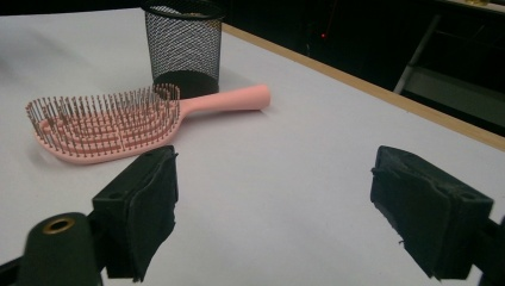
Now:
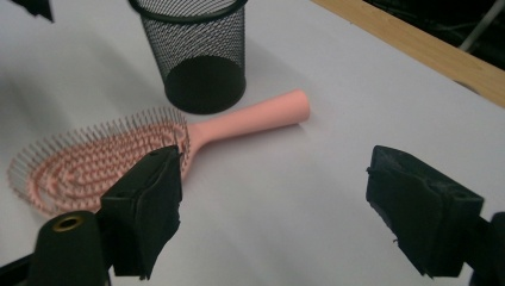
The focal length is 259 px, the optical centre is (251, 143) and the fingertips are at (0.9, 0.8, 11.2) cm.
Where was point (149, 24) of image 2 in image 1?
[149, 17]
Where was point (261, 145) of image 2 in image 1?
[233, 122]
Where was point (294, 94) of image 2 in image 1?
[258, 86]
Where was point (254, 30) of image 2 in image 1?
[225, 60]
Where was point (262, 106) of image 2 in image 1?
[234, 92]
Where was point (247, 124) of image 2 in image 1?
[223, 102]
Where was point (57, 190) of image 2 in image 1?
[63, 135]
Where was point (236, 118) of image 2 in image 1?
[215, 97]
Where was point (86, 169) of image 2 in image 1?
[87, 125]
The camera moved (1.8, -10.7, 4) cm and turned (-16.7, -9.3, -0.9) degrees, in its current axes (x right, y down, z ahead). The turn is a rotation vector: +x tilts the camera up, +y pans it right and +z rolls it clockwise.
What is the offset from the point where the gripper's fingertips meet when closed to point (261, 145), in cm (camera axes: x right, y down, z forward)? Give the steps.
Same point in image 1: (233, 122)
Lens distortion: small
Without the rotation = (233, 122) rotated by (16.7, 9.3, 0.9) degrees = (277, 42)
Disparity in y = 42 - 145 = -103 px
Pixels from centre = 42 - 143 = -101 px
Depth = (focal length * move down - pixels from centre * move ahead) / disparity = (259 * (-10.7) - (-101) * 4) / (-103) = (-2771.3 - (-404)) / (-103) = -2367.3 / (-103) = 23.0 cm
Right of the camera = (x - centre x) * depth / focal length = (261 - 251) * 23.0 / 259 = 0.9 cm
Down from the camera = (y - centre y) * depth / focal length = (145 - 143) * 23.0 / 259 = 0.2 cm
From the fingertips = (right, down, depth) - fingertips = (0.9, 0.2, 23.0) - (0.9, 0.8, 11.2) = (0.0, -0.6, 11.8) cm
Between the fingers? no
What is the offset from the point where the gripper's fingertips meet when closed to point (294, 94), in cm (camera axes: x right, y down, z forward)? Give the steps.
Same point in image 1: (258, 86)
Lens distortion: small
Without the rotation = (258, 86) rotated by (16.7, 9.3, 0.9) degrees = (306, -3)
Disparity in y = -3 - 94 = -97 px
Pixels from centre = -3 - 143 = -146 px
Depth = (focal length * move down - pixels from centre * move ahead) / disparity = (259 * (-10.7) - (-146) * 4) / (-97) = (-2771.3 - (-584)) / (-97) = -2187.3 / (-97) = 22.5 cm
Right of the camera = (x - centre x) * depth / focal length = (294 - 251) * 22.5 / 259 = 3.7 cm
Down from the camera = (y - centre y) * depth / focal length = (94 - 143) * 22.5 / 259 = -4.3 cm
From the fingertips = (right, down, depth) - fingertips = (3.7, -4.3, 22.5) - (0.9, 0.8, 11.2) = (2.8, -5.1, 11.3) cm
Between the fingers? no
